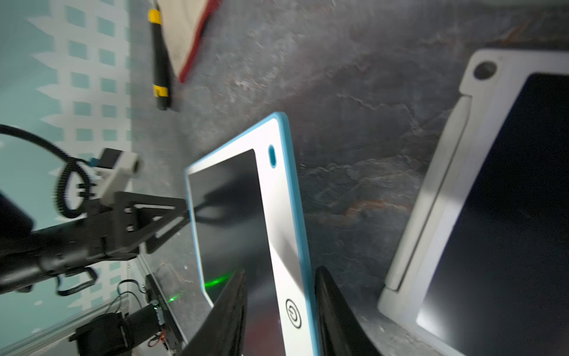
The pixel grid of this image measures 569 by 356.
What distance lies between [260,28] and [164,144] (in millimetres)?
278

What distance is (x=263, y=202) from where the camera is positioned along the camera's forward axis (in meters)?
0.128

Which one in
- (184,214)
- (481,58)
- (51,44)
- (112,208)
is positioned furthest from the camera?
(51,44)

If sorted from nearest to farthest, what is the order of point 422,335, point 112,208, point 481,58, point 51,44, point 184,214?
point 481,58 → point 422,335 → point 112,208 → point 184,214 → point 51,44

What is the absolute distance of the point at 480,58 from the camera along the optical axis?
3.90 inches

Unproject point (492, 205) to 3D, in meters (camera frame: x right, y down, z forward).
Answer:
(0.107, 0.014, 0.101)

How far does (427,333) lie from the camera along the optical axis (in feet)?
0.411

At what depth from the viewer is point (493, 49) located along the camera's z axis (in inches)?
3.79

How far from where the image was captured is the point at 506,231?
0.099 meters

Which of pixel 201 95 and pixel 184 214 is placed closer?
pixel 201 95

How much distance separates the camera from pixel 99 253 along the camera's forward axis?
0.233 m

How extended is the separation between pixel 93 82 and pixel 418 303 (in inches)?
28.57

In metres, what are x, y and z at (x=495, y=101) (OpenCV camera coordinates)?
(0.105, -0.034, 0.097)

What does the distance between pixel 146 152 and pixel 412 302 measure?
513 mm

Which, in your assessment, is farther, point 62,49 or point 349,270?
point 62,49

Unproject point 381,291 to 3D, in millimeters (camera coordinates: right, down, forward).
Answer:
(72, 77, 142)

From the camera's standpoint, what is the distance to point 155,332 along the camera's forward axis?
44.5cm

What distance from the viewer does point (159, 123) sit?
37.7 centimetres

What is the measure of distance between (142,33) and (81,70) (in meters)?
0.214

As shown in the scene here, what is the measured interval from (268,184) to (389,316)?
0.122 m

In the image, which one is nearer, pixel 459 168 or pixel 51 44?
pixel 459 168

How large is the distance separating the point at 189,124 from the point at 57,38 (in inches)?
17.14

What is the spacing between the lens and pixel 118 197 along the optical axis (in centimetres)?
25.1
